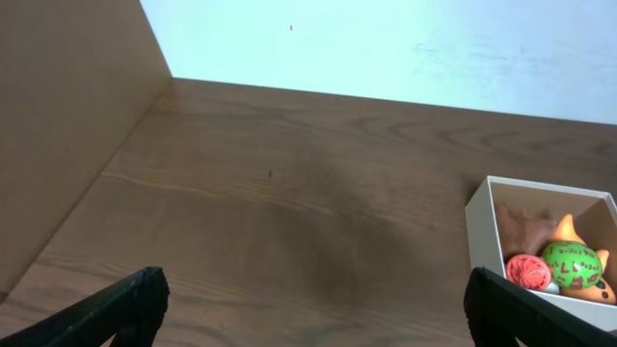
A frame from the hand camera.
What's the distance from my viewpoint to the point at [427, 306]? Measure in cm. About 48.8cm
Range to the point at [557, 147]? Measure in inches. About 26.7in
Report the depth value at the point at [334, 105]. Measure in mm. About 782mm
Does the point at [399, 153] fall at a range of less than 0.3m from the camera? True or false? False
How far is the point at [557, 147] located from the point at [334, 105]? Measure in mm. About 506mm
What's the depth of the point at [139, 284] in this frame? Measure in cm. About 8.5cm
